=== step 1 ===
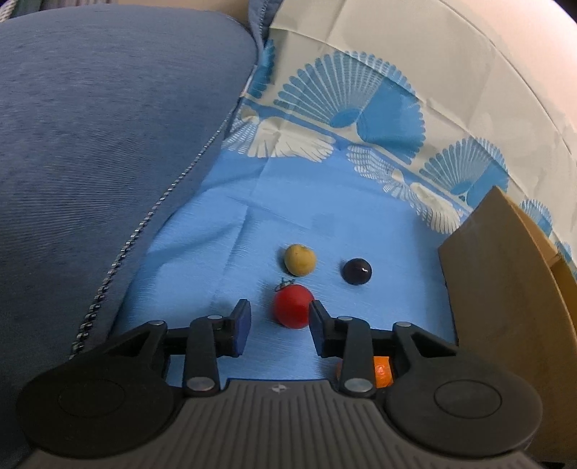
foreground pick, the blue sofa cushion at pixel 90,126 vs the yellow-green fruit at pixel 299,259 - the blue sofa cushion
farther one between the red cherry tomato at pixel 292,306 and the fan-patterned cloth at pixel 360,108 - the fan-patterned cloth
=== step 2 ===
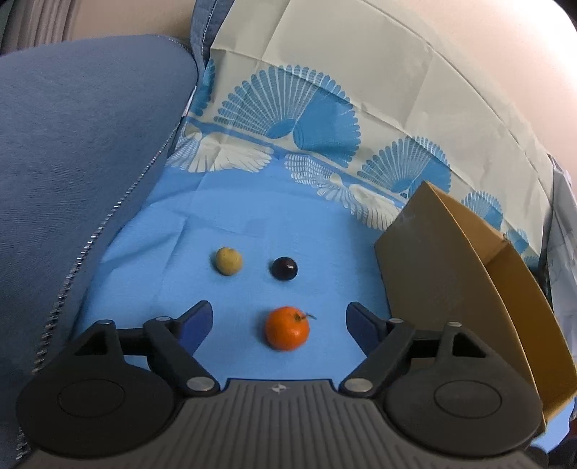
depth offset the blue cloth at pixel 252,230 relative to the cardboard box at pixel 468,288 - 10 centimetres
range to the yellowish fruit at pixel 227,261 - 25 centimetres
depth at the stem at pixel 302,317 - 22 centimetres
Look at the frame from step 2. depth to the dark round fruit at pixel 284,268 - 28 centimetres
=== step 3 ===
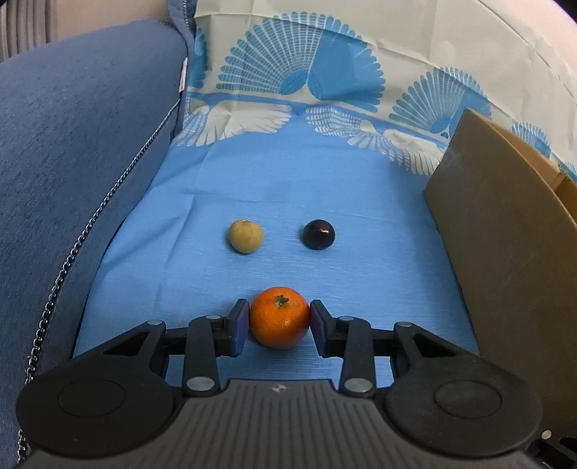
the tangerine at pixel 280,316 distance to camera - 14 centimetres
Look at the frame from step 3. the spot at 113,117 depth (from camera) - 17 centimetres
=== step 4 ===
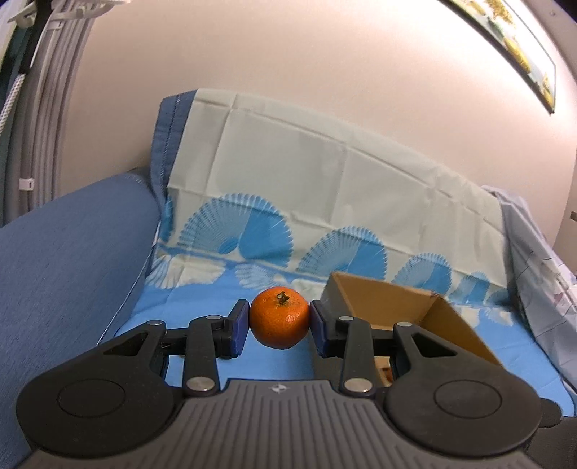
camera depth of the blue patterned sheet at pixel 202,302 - 48 centimetres
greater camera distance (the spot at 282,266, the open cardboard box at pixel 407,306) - the spot at 282,266
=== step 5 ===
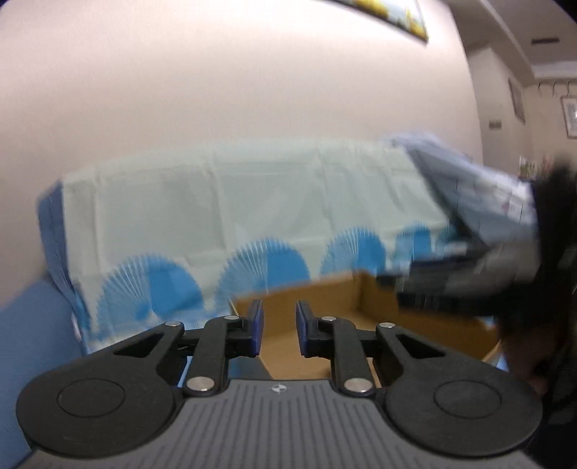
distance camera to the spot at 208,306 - 62 centimetres
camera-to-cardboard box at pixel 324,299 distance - 52 centimetres
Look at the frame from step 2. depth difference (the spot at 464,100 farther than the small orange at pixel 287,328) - 25 centimetres
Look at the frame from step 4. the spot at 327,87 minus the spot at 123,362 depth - 66 centimetres
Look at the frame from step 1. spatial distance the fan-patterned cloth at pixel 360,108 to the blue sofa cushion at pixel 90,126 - 43 centimetres
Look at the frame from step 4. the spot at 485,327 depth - 70 centimetres
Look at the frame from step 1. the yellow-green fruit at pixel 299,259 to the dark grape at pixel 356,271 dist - 6 centimetres
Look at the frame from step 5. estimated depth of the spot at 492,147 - 210 centimetres
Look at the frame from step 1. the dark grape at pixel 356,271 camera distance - 24 centimetres
